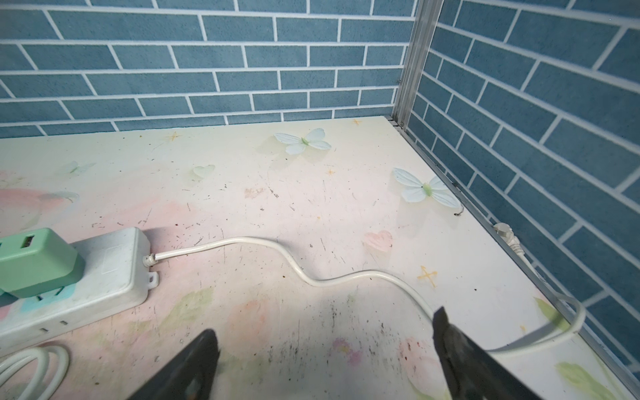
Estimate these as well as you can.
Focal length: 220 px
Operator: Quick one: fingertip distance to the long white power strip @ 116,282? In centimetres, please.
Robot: 22 cm.
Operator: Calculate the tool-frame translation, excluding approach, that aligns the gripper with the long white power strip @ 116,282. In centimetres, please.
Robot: 19 cm to the left, then 6 cm down.
